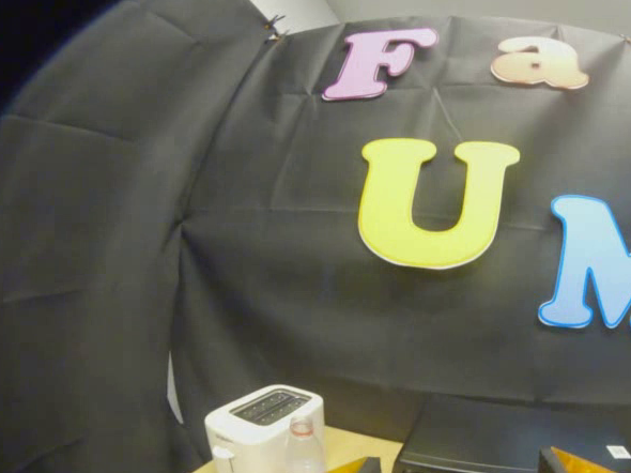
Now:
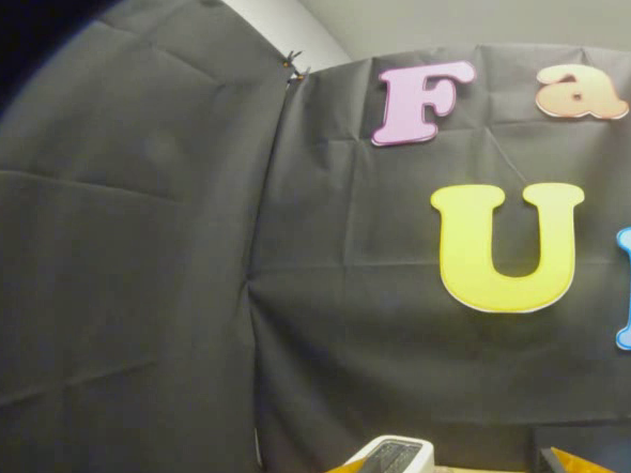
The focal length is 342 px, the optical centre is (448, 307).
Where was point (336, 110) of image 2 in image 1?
[297, 68]
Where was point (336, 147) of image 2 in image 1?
[288, 100]
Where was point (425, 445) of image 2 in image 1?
[314, 399]
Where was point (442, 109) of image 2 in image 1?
[395, 69]
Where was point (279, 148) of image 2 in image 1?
[238, 98]
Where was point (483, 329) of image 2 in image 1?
[396, 285]
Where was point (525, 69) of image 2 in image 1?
[491, 39]
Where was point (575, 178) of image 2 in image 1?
[516, 141]
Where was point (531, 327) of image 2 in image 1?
[445, 289]
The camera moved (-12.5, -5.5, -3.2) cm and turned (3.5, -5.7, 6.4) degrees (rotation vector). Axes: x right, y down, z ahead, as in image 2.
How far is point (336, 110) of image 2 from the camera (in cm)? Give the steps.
In image 1: (297, 68)
Lens distortion: too large to triangulate
Estimated depth ≈ 81.7 cm
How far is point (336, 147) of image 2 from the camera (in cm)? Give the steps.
In image 1: (288, 100)
Lens distortion: too large to triangulate
Estimated depth ≈ 81.5 cm
